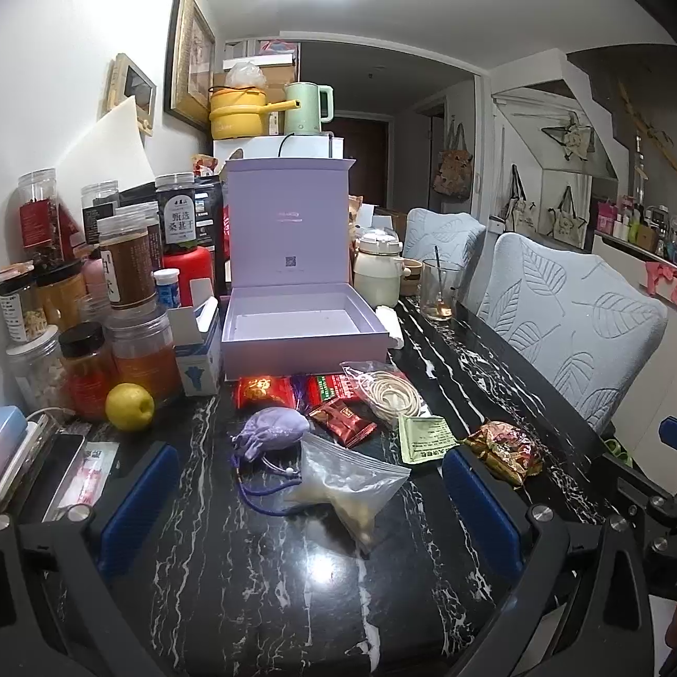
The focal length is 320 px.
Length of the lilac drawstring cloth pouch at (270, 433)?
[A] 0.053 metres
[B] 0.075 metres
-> B
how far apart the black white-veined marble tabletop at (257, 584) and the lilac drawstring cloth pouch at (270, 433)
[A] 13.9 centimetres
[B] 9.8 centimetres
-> A
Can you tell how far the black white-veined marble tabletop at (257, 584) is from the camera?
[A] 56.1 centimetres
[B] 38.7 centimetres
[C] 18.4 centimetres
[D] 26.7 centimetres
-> C
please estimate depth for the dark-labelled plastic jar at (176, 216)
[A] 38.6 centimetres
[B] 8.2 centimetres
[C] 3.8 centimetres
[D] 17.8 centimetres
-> A
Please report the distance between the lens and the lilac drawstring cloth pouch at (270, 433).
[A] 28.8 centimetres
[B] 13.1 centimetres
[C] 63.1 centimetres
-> A
